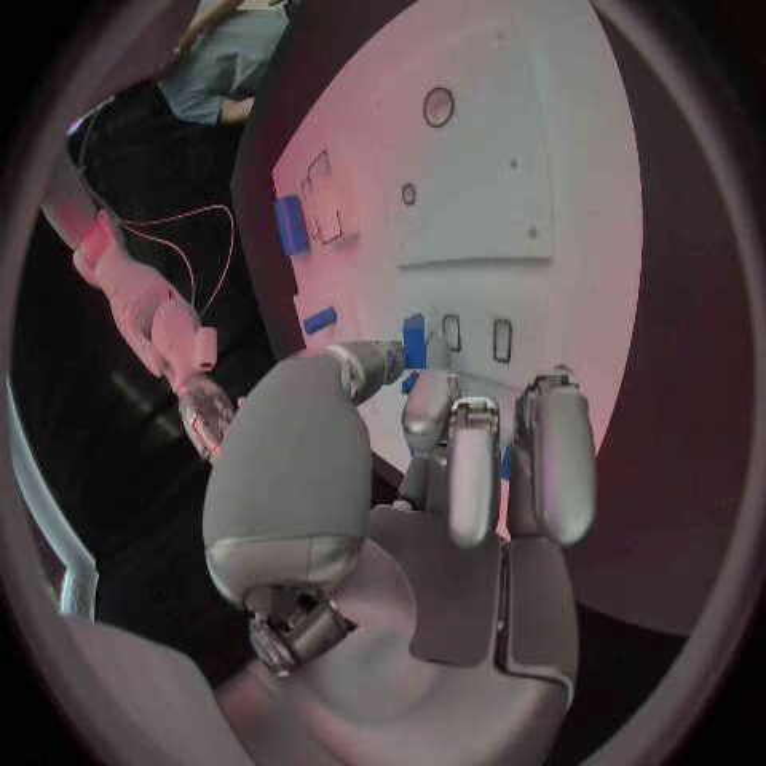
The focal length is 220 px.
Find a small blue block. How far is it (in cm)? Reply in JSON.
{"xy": [288, 211], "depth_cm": 20.8}
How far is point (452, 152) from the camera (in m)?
0.097
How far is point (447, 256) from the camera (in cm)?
13.0
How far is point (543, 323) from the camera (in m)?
0.108
